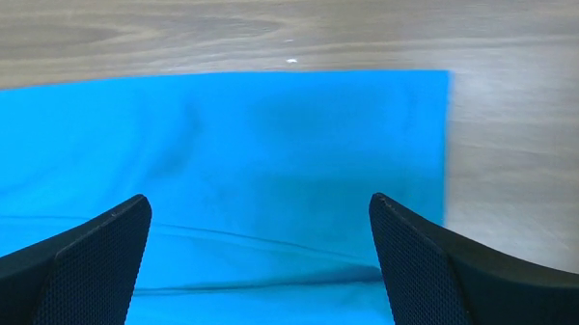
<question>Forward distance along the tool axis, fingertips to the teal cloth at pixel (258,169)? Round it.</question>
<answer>2 inches from the fingertips.</answer>
